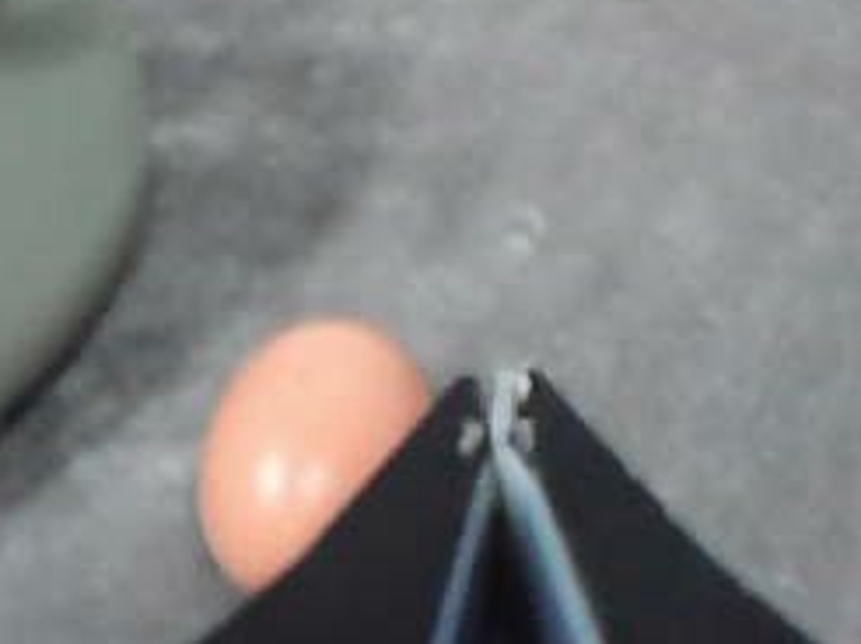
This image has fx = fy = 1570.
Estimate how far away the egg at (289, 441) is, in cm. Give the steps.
Physical size ≈ 5.0 cm
Edge pixels: (205, 538), (382, 334)
Apparent size = √((382 - 205)² + (538 - 334)²) = 270 px
Distance from the camera = focal length · physical size / apparent size = 1570 · 5.0 / 270 = 29.1 cm
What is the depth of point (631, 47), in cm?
45.4
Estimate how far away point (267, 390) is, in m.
0.30
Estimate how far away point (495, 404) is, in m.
0.13
